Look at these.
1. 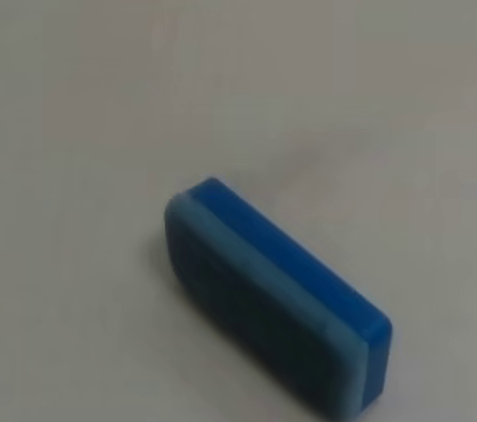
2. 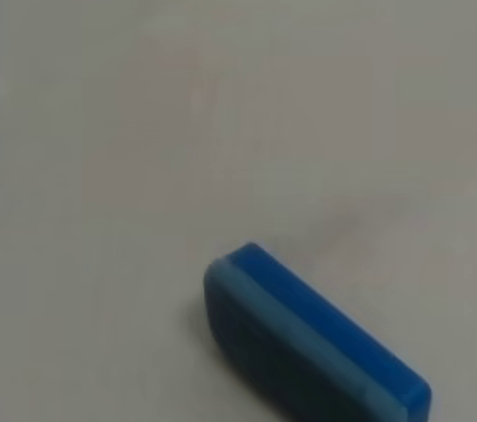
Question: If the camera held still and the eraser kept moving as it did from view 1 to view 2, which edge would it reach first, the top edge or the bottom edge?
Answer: the bottom edge

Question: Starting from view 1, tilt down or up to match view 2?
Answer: up

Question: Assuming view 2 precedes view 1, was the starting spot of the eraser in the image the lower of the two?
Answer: yes

